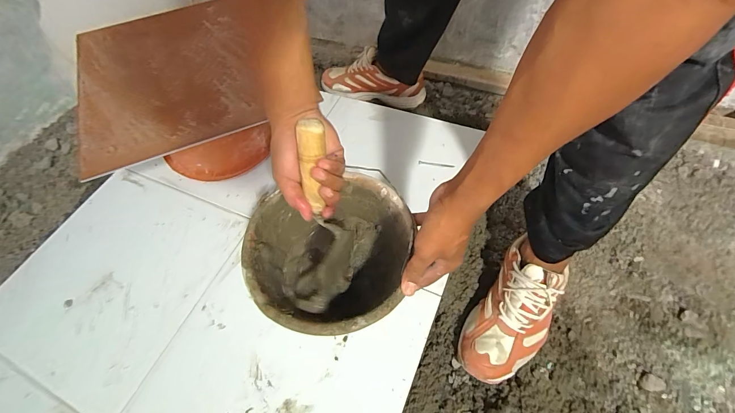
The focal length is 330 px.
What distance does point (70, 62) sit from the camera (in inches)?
39.66

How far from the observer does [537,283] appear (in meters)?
0.482

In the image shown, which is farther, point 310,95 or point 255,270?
point 255,270

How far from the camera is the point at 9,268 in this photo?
0.760 meters

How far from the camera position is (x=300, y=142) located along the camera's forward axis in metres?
0.380

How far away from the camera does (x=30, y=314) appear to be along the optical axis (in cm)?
61.1

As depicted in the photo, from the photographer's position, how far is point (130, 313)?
59.9 centimetres

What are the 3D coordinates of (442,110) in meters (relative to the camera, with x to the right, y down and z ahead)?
(0.201, -0.256, 0.877)

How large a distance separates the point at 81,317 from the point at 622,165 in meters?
0.881

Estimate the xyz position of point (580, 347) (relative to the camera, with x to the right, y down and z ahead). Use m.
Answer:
(0.356, 0.235, 0.547)

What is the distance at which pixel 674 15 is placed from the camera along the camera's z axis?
0.187 metres

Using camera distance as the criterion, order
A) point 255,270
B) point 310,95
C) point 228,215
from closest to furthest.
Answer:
point 310,95
point 255,270
point 228,215

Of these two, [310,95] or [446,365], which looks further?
[446,365]

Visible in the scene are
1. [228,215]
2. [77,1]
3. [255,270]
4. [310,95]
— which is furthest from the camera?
[77,1]

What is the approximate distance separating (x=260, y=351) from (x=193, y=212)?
34.4 cm

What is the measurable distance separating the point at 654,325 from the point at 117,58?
1.113 metres

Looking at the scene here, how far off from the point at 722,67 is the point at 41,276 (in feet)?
3.485

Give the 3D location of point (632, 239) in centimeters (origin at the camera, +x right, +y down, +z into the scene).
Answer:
(52.3, 6.4, 64.5)

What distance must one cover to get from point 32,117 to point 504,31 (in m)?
1.334

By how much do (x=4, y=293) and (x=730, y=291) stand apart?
1376 mm

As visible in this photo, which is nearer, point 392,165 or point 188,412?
point 188,412

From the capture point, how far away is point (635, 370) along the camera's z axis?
53.4 cm

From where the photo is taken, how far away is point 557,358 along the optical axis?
1.691 ft
